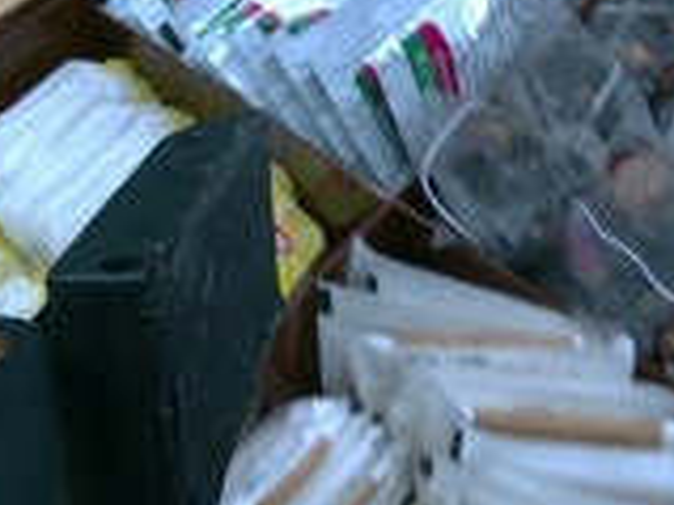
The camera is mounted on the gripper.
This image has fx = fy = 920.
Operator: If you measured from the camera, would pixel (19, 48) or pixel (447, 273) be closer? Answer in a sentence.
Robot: That's pixel (447, 273).
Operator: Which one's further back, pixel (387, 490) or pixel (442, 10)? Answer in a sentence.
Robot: I think pixel (442, 10).
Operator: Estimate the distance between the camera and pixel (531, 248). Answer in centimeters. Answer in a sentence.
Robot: It's roughly 22.5 centimeters from the lens.
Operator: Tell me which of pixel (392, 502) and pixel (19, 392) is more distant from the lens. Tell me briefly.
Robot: Probably pixel (392, 502).
